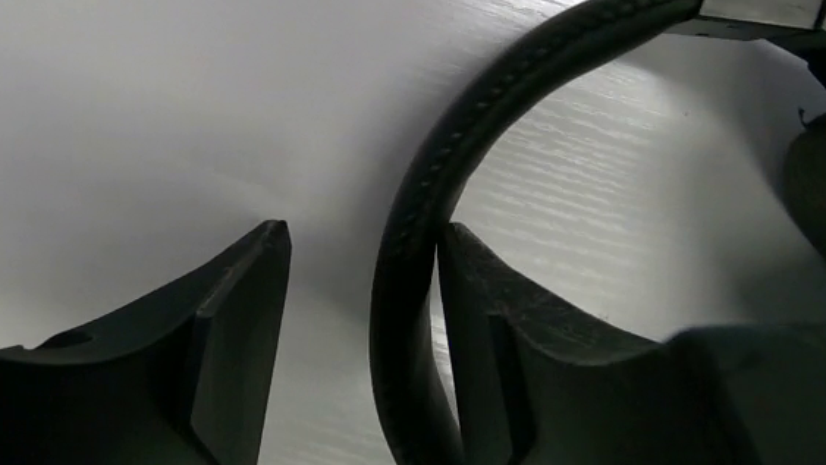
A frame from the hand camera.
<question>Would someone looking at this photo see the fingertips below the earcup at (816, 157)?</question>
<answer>Yes.</answer>
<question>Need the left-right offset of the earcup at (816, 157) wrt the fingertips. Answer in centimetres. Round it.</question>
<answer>Best guess: 12 centimetres right.</answer>
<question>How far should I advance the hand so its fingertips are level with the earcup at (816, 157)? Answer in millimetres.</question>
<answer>14 millimetres forward.</answer>
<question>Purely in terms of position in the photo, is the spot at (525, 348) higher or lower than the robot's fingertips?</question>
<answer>The spot at (525, 348) is lower in the photo.</answer>
